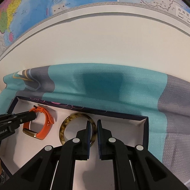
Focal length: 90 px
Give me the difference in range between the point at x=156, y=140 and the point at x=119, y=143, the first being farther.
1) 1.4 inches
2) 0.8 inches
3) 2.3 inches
1
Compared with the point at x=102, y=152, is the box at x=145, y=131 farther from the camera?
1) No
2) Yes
2
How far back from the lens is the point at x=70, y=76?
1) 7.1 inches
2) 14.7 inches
1
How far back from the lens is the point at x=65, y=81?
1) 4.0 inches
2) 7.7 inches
2
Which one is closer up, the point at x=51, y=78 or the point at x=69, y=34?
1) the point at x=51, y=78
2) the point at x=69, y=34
2
